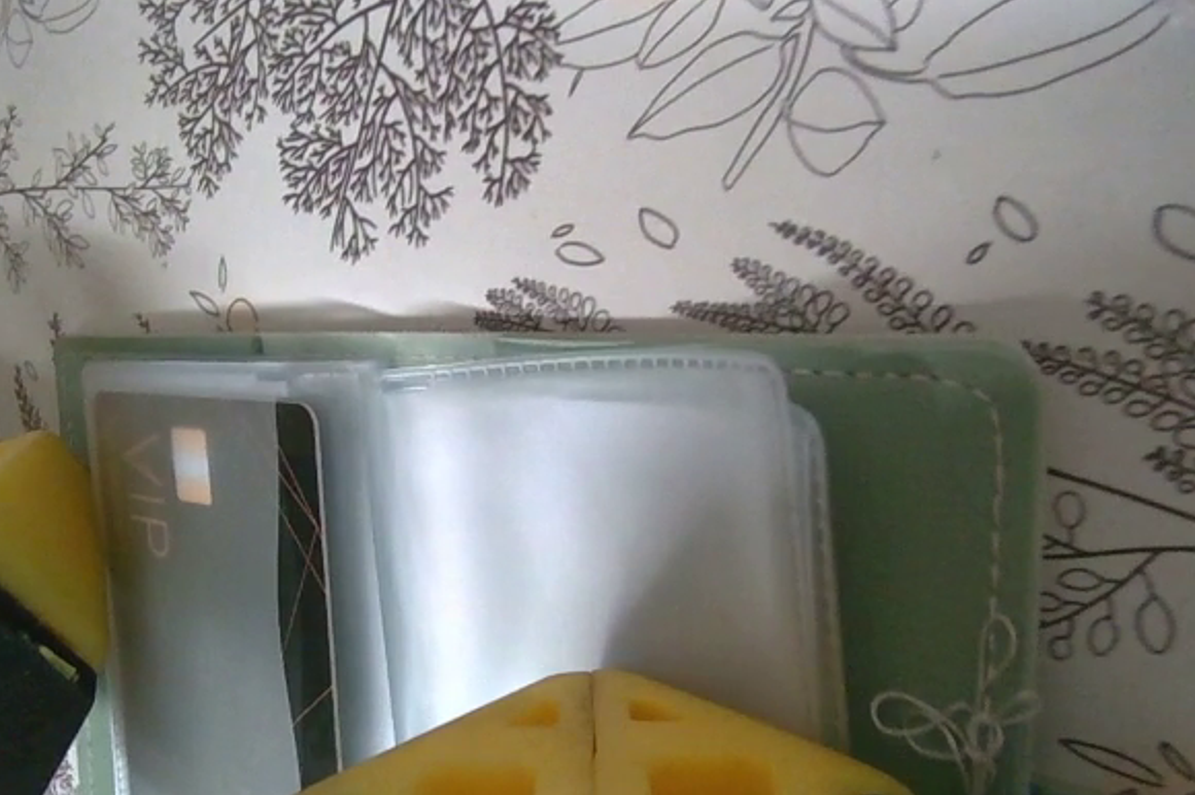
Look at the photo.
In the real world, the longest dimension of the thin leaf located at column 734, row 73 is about 1.7 cm.
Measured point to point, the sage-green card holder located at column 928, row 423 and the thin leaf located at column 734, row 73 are 4.0 cm apart.
